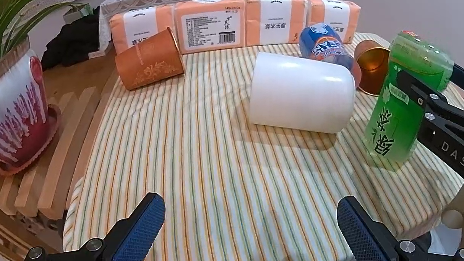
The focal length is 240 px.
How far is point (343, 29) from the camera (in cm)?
40.3
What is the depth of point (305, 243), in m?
0.162
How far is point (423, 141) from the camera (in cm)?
12.1
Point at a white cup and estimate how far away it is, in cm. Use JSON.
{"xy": [302, 98], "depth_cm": 20.7}
